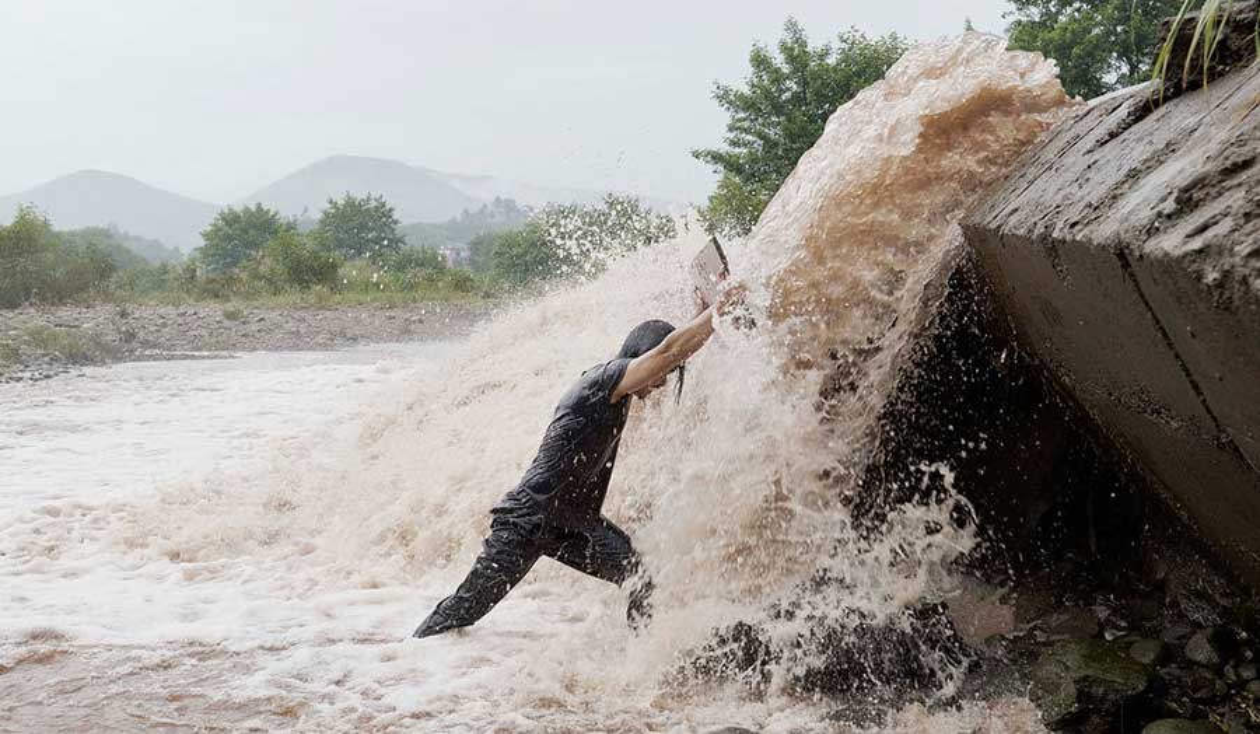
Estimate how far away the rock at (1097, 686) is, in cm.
336.3
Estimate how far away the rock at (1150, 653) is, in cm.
348.4
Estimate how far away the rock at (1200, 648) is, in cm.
341.2
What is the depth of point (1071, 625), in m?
3.779
